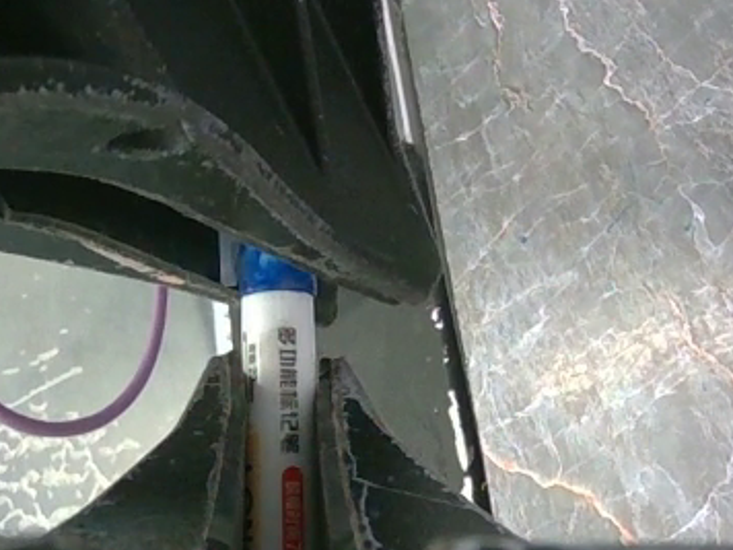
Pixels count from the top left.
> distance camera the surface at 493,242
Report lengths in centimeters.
It's 34.7 centimeters away.
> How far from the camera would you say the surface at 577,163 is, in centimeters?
The camera is 33.0 centimeters from the surface at 577,163.
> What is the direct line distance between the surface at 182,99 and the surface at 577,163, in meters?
Around 0.261 meters, point to point.
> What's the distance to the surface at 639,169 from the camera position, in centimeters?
I'd estimate 31.5 centimeters.
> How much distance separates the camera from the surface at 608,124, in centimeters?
That's 32.5 centimeters.
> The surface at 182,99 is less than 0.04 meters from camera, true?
no
